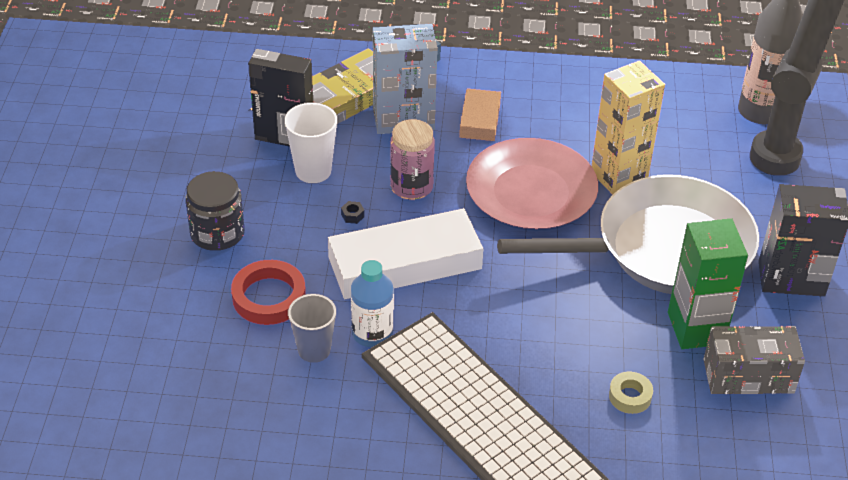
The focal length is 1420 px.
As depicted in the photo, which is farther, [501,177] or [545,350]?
[501,177]

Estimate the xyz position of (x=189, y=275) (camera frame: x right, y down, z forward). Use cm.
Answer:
(-35.3, 5.3, 214.4)

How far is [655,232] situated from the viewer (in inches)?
87.47

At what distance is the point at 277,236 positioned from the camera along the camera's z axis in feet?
7.24

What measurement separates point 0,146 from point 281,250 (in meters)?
0.53

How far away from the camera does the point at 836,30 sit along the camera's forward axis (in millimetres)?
4166

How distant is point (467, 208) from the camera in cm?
225.7

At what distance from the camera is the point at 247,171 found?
7.568 ft

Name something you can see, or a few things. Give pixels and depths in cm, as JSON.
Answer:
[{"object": "pan", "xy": [651, 227], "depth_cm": 222.9}]

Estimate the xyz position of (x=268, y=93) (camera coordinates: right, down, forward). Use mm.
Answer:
(-249, -234, 2279)

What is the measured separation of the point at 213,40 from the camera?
8.350 ft

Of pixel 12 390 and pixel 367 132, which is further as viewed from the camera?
pixel 367 132

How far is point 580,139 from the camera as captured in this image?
7.800 feet

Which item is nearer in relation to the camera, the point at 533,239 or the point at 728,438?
the point at 728,438

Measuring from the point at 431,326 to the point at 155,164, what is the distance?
0.57m

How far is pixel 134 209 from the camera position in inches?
88.21

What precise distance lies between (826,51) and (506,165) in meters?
2.09

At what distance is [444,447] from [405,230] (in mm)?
376
